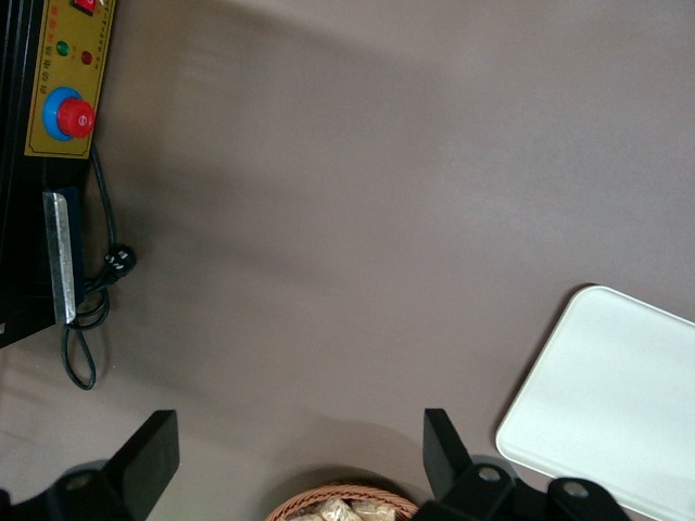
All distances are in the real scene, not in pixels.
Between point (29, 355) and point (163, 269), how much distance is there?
23.3 centimetres

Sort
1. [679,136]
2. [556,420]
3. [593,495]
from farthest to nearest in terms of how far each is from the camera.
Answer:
[556,420]
[679,136]
[593,495]

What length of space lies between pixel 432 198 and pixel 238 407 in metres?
0.367

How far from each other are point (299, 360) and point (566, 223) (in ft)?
1.188

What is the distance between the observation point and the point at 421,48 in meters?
0.454

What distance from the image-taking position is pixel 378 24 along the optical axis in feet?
1.482

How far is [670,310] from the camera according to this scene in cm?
50.0

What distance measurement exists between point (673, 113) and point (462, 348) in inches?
13.80

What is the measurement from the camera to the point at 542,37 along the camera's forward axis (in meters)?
0.446

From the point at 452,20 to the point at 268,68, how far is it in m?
0.205

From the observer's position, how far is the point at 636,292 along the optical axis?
49.7 centimetres

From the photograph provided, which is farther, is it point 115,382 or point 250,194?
point 115,382

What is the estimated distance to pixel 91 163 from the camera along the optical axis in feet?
1.605

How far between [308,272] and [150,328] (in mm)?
221

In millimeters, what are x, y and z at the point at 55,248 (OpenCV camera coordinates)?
(-306, -19, 435)

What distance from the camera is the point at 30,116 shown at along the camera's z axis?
14.93 inches

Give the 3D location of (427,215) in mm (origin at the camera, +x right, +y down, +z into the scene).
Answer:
(89, -59, 491)

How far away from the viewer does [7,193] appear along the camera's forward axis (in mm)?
366

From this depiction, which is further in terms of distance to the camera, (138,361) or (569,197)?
(138,361)

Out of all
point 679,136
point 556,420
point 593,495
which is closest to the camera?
point 593,495

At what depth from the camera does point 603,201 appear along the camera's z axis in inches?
18.84

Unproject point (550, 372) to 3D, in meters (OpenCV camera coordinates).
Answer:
(0.248, 0.133, 0.522)
